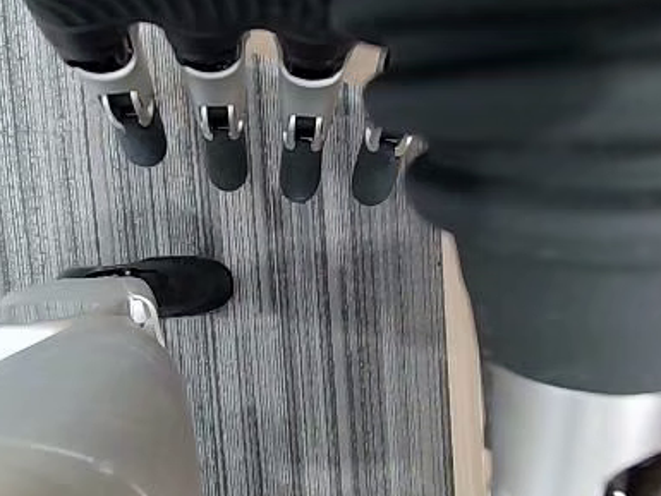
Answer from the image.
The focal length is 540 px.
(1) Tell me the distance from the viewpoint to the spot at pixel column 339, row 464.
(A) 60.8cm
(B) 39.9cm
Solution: (A) 60.8cm
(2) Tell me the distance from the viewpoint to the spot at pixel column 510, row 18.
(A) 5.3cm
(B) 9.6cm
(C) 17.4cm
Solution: (A) 5.3cm
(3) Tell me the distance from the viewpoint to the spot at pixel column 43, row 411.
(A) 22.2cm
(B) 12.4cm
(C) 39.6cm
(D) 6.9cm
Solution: (B) 12.4cm
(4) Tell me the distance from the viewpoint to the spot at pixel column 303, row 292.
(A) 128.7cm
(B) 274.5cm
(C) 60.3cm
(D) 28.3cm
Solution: (C) 60.3cm
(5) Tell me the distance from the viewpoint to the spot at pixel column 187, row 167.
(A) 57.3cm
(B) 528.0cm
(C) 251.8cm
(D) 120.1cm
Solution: (A) 57.3cm
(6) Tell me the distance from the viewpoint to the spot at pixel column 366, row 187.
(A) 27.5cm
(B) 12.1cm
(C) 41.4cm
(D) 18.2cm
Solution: (D) 18.2cm
